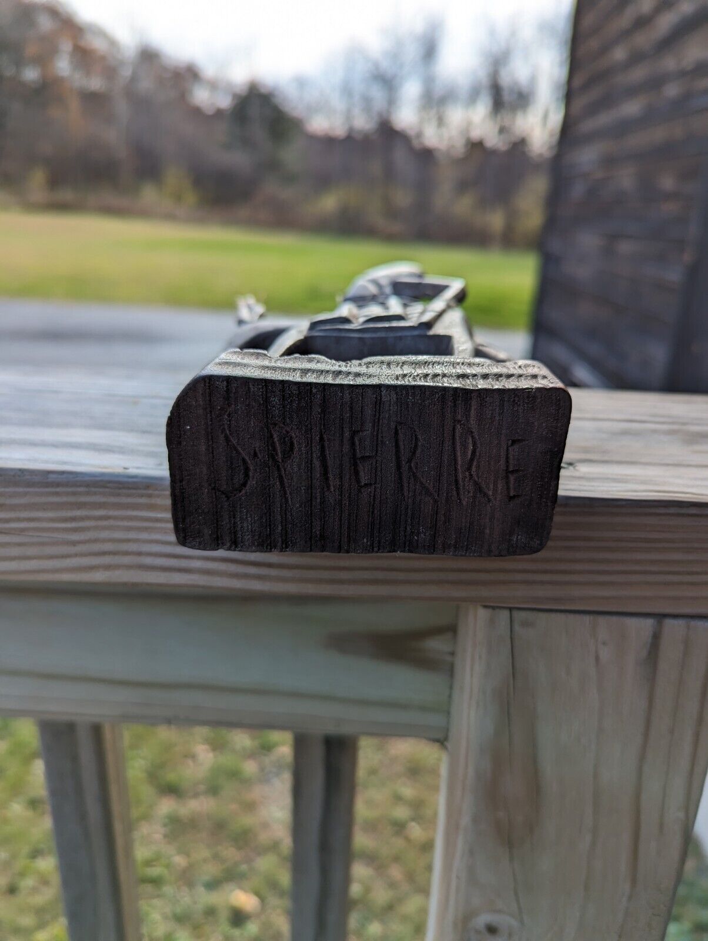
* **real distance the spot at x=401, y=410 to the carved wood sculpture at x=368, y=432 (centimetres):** 1.0
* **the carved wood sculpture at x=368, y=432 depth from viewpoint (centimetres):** 22.9
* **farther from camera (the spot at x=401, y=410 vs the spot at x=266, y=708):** spot at x=266, y=708
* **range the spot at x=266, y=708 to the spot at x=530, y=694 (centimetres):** 9.2
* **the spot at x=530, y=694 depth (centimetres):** 29.9
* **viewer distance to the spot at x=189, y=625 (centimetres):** 30.9
